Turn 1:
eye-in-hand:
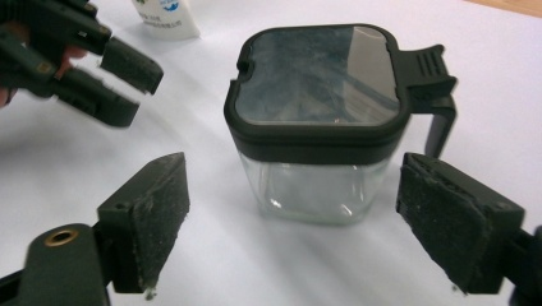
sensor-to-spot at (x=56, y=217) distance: 7.6 inches
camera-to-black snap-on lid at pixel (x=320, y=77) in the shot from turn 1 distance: 4.8 inches
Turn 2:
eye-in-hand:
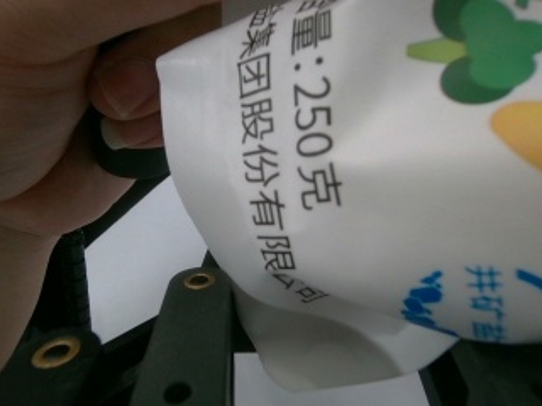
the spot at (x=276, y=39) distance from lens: 2.1 inches
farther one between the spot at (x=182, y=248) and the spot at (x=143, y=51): the spot at (x=182, y=248)
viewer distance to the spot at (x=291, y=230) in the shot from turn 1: 6.6 inches
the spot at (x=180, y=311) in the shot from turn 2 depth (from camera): 2.8 inches
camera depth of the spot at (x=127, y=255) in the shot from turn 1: 2.5 inches
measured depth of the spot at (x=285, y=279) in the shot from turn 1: 6.0 inches
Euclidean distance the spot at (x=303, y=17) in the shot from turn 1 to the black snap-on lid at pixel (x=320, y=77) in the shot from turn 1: 8.9 inches
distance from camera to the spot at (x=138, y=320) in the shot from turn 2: 10.9 inches
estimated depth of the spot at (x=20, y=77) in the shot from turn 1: 5.8 inches
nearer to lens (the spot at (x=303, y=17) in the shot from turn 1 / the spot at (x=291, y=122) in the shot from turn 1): the spot at (x=291, y=122) in the shot from turn 1
